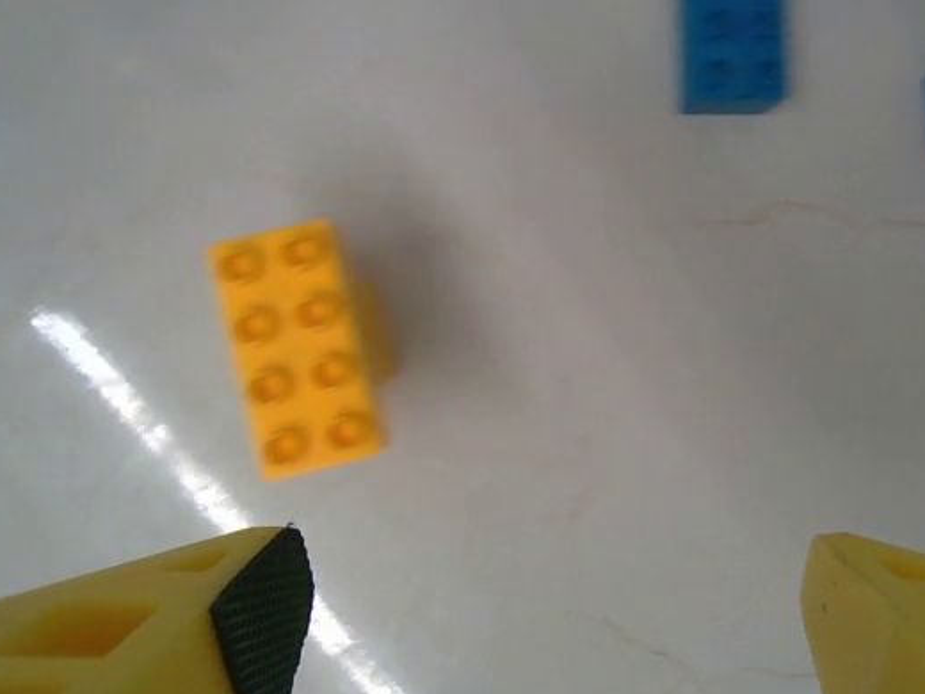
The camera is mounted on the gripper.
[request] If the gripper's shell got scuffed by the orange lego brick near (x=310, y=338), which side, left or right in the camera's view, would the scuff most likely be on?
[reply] Left.
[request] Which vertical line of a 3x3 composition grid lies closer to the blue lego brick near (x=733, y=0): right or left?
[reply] Right.
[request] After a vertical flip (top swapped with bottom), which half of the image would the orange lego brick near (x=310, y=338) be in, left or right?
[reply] Left.
